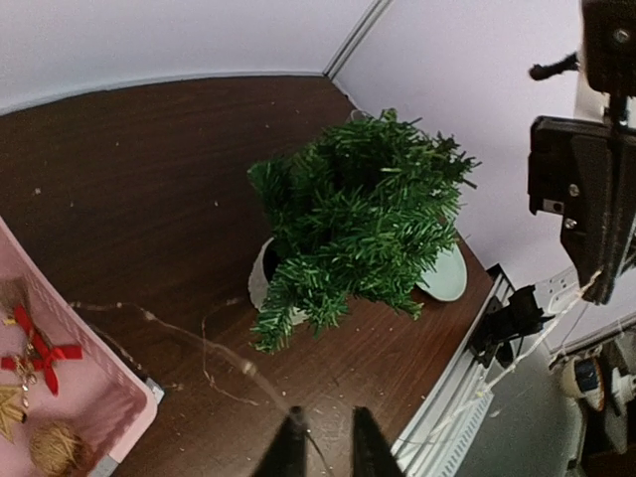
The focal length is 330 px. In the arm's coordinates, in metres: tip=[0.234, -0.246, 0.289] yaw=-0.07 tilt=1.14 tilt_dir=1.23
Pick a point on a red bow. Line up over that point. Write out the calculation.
Red bow: at (72, 352)
Where the gripper would land: (194, 441)
Gap right in the picture ≈ -0.142 m
Gap up in the picture ≈ 0.055 m
Picture right, in the arm's axes = (cos(yaw), sin(yaw)) = (cos(-0.07), sin(-0.07)) = (0.998, -0.070)
Picture up, in the arm's axes = (-sin(yaw), cos(yaw)) = (0.070, 0.998)
Move = gap right * picture right + gap up * picture up = -0.142 * (0.998, -0.070) + 0.055 * (0.070, 0.998) = (-0.138, 0.065) m
Target = tip + move = (0.234, -0.246) + (-0.138, 0.065) = (0.096, -0.181) m
Length of the move = sqrt((-0.138)^2 + 0.065^2) = 0.153 m
Lined up to begin with (within 0.02 m)? 0.153 >= 0.02, so no
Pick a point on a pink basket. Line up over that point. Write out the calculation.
Pink basket: at (104, 401)
Where the gripper would land: (194, 441)
Gap right in the picture ≈ -0.098 m
Gap up in the picture ≈ 0.018 m
Picture right, in the arm's axes = (cos(yaw), sin(yaw)) = (cos(-0.07), sin(-0.07)) = (0.998, -0.070)
Picture up, in the arm's axes = (-sin(yaw), cos(yaw)) = (0.070, 0.998)
Move = gap right * picture right + gap up * picture up = -0.098 * (0.998, -0.070) + 0.018 * (0.070, 0.998) = (-0.097, 0.025) m
Target = tip + move = (0.234, -0.246) + (-0.097, 0.025) = (0.137, -0.221) m
Length of the move = sqrt((-0.097)^2 + 0.025^2) = 0.100 m
Lined up to begin with (within 0.02 m)? 0.100 >= 0.02, so no
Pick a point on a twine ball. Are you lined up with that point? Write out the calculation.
Twine ball: at (72, 454)
Where the gripper would land: (194, 441)
Gap right in the picture ≈ -0.112 m
Gap up in the picture ≈ -0.040 m
Picture right, in the arm's axes = (cos(yaw), sin(yaw)) = (cos(-0.07), sin(-0.07)) = (0.998, -0.070)
Picture up, in the arm's axes = (-sin(yaw), cos(yaw)) = (0.070, 0.998)
Move = gap right * picture right + gap up * picture up = -0.112 * (0.998, -0.070) + (-0.040) * (0.070, 0.998) = (-0.115, -0.032) m
Target = tip + move = (0.234, -0.246) + (-0.115, -0.032) = (0.119, -0.278) m
Length of the move = sqrt((-0.115)^2 + (-0.032)^2) = 0.119 m
Lined up (within 0.02 m)? 0.119 >= 0.02, so no
